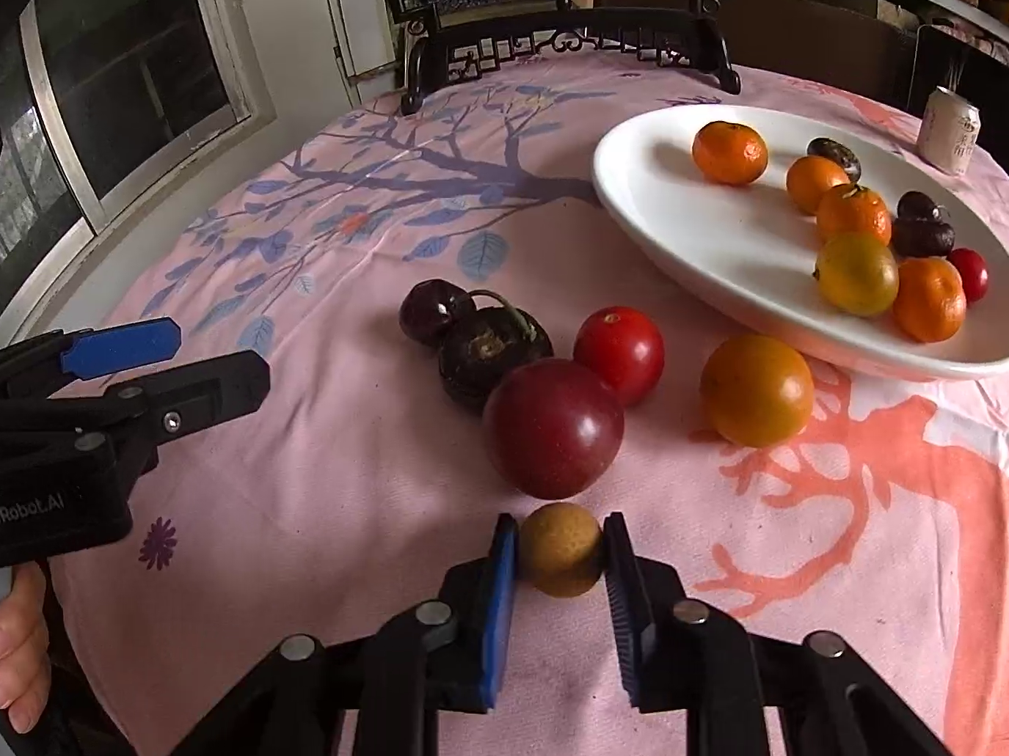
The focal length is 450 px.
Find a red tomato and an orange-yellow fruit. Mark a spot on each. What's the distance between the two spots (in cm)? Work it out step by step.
Red tomato: pixel (619, 353), depth ≈ 13.5 cm
Orange-yellow fruit: pixel (756, 390), depth ≈ 12.5 cm
Offset across the image ≈ 4.2 cm
Depth offset = 13.5 − 12.5 = 1.0 cm
Straight-line distance = √(offset across the image² + depth offset²) = √(4.2² + 1.0²) = 4.3 cm
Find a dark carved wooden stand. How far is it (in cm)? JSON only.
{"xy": [568, 45], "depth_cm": 41.5}
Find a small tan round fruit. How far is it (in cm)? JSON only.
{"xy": [560, 549], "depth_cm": 10.7}
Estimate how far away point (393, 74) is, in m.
1.147
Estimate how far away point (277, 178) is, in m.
0.348
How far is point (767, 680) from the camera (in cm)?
6.7
